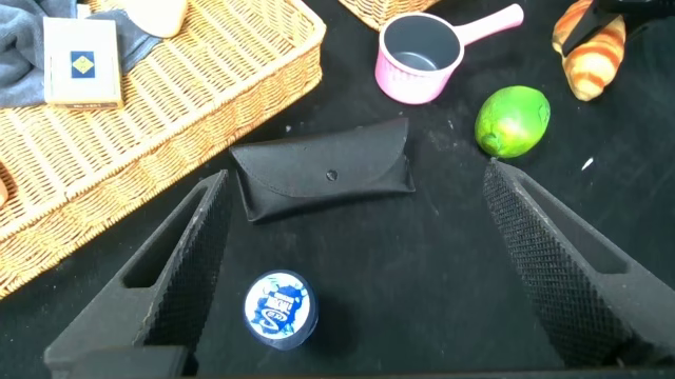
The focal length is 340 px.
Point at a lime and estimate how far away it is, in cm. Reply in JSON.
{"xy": [514, 115], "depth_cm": 31.6}
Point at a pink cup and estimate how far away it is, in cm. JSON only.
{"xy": [423, 43], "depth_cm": 38.9}
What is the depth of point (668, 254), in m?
0.324
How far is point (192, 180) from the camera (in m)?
0.334
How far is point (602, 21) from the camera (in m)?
0.368
